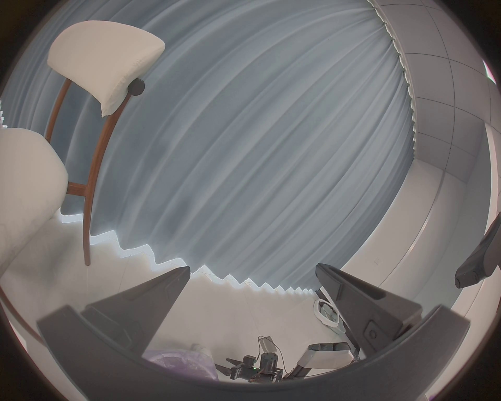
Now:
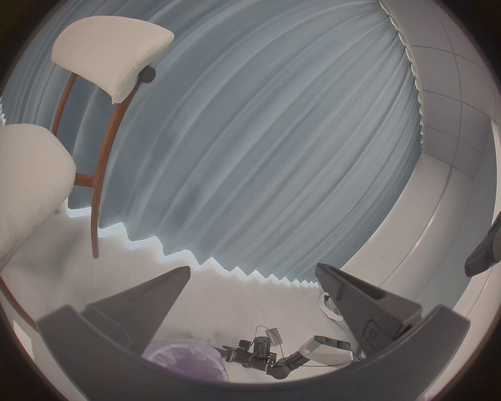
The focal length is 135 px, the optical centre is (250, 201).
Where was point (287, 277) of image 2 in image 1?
[281, 285]
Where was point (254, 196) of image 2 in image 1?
[247, 206]
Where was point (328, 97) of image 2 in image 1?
[321, 106]
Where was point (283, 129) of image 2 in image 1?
[275, 139]
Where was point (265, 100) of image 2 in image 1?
[258, 110]
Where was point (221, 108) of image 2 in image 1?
[213, 118]
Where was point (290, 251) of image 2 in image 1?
[283, 259]
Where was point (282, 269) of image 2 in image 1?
[276, 278]
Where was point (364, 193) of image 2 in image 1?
[356, 200]
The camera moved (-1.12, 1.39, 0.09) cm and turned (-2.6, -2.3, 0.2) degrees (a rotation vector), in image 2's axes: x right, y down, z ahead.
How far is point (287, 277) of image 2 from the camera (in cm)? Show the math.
In image 1: (281, 285)
Lens distortion: too large to triangulate
Depth by eye ~ 119.4 cm
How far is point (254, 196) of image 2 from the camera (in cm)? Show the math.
In image 1: (247, 206)
Lens distortion: small
Corrected for the turn = (247, 206) rotated by (2.6, 2.3, -0.2) degrees = (252, 200)
Disparity in y = 200 - 196 = 4 px, too small to triangulate
Depth by eye ~ 64.6 cm
